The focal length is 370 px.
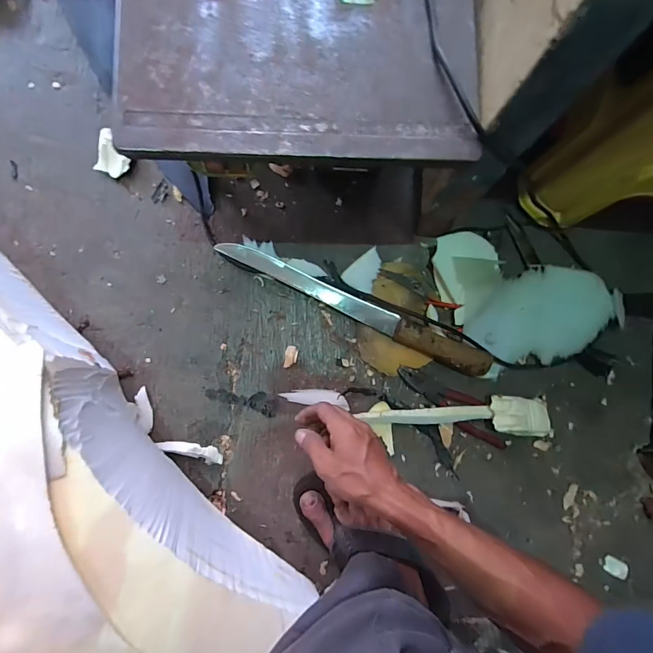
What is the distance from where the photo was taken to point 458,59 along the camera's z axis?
35.5 cm

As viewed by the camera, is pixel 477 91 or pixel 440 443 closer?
pixel 477 91

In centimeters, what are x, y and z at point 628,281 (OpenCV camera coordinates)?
(51.3, -7.6, 63.3)

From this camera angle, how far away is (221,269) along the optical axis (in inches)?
21.98

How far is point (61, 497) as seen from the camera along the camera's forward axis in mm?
262

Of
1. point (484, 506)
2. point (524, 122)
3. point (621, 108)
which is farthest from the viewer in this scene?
point (484, 506)

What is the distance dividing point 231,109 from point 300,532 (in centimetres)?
53.3

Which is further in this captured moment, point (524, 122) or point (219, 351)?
point (219, 351)

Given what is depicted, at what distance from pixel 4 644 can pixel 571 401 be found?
2.274 feet

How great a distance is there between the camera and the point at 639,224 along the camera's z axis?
581 millimetres

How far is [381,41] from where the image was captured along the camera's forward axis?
0.350 metres

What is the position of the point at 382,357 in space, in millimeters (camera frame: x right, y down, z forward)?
(85, 46, 564)

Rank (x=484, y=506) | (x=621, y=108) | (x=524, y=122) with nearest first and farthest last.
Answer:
(x=524, y=122), (x=621, y=108), (x=484, y=506)

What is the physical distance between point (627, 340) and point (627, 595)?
0.390 m

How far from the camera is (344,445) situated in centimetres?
39.9

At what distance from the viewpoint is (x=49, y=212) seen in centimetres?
55.2

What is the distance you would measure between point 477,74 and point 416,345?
1.062 ft

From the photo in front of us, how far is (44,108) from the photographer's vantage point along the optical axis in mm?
569

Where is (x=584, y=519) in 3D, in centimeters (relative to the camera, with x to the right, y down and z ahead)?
(39.9, 29.8, 57.6)

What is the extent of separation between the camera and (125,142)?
0.321m

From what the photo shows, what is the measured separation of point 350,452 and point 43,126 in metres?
0.657

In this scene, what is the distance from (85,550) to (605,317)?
0.678m

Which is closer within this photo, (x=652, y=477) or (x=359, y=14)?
(x=359, y=14)
